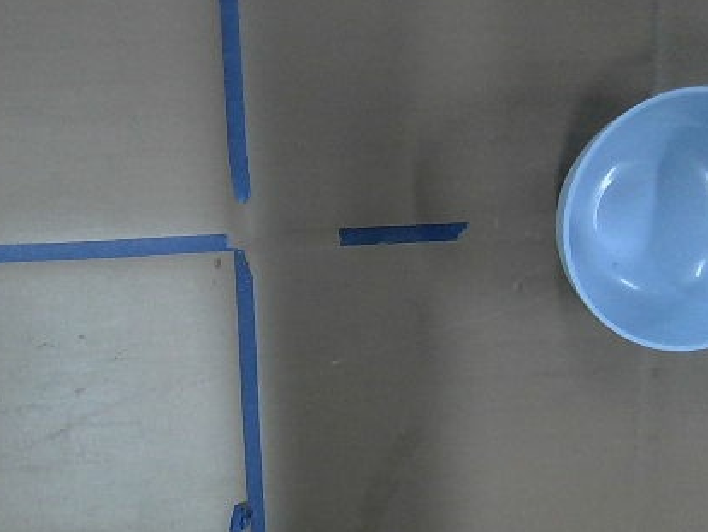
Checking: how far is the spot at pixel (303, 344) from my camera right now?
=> around 46.6 cm
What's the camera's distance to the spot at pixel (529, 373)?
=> around 48.5 cm
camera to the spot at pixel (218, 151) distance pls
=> around 44.4 cm
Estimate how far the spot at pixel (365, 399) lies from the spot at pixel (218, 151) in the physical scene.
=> around 17.0 cm
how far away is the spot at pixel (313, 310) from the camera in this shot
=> around 46.3 cm
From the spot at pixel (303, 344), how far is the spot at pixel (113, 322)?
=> around 11.2 cm
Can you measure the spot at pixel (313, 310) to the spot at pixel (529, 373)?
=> around 13.6 cm
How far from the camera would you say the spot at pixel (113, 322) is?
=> around 45.0 cm
